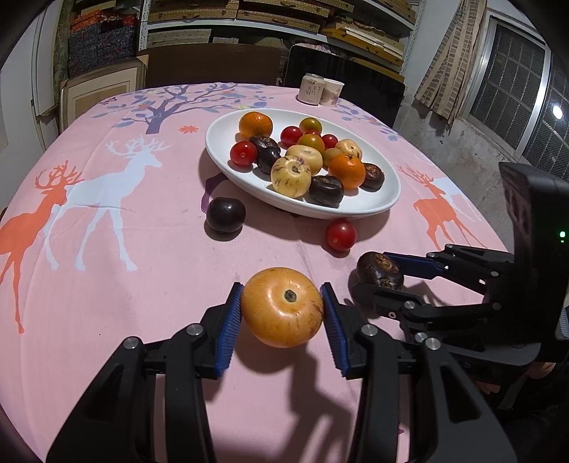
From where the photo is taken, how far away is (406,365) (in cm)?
6.1

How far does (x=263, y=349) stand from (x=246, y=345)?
11mm

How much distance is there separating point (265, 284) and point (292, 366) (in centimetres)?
6.5

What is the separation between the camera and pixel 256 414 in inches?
3.79

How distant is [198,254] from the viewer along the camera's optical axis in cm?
16.4

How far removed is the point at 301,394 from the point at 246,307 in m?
0.071

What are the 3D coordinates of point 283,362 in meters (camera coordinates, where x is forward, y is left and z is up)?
(0.123, -0.001, -0.082)

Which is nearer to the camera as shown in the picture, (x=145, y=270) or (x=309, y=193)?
(x=145, y=270)

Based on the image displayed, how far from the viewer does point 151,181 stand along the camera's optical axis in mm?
208

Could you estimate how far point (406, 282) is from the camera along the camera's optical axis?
0.620 feet

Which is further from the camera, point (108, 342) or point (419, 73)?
point (419, 73)

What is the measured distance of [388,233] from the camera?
0.233m

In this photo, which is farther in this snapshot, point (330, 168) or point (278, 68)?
point (278, 68)

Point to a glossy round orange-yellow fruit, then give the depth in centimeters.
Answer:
(282, 307), 9.8 centimeters

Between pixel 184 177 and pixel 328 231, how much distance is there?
166mm

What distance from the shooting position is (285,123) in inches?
13.30

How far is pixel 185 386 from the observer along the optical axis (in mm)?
48

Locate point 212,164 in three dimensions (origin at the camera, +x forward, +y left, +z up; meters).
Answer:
(0.249, 0.085, 0.087)
